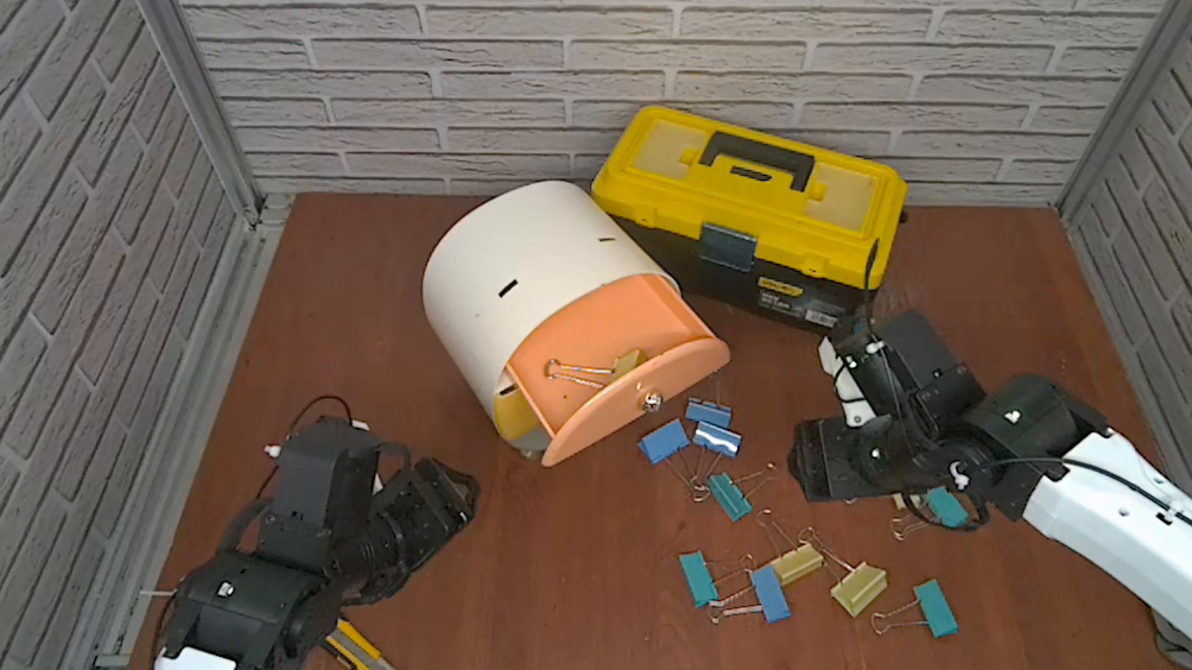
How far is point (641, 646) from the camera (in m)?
0.85
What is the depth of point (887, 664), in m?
0.85
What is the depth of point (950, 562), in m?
0.92
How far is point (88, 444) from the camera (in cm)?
89.8
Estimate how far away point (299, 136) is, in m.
1.18
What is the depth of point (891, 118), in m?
1.16
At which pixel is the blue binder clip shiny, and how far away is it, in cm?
(721, 440), 98.0 cm
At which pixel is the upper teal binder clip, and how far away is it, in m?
(729, 494), 0.942 m
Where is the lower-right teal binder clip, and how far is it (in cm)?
(927, 606), 87.0 cm
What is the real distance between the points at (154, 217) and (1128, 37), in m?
1.20
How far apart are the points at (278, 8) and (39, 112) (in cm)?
30.5
